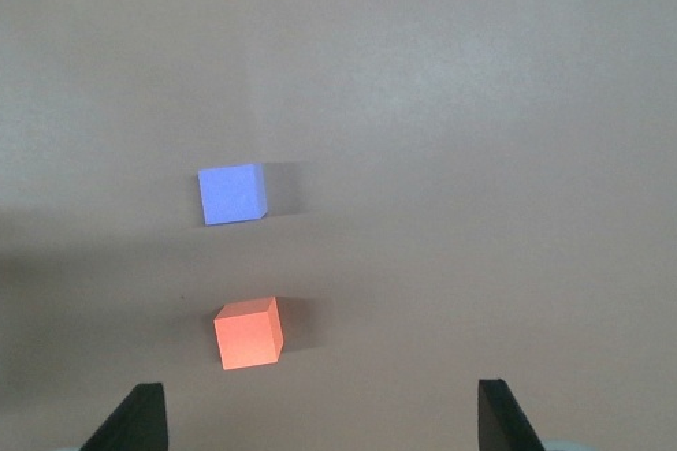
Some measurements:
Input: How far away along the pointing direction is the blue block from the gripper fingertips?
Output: 41.3 centimetres
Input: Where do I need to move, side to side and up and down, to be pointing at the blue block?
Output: 11.8 centimetres left, 2.1 centimetres up
